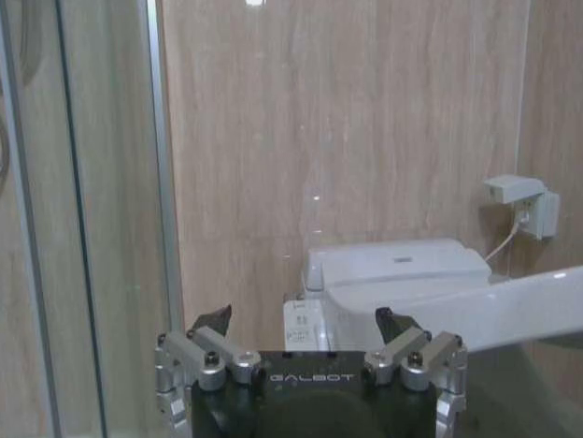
Point to any lid. (Use skip if it's out of view.)
(402,265)
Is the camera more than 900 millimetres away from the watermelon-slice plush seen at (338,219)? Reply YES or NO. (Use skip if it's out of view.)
skip
What's the z-distance of the control panel from the camera in mm? (Use skip if it's out of view.)
634
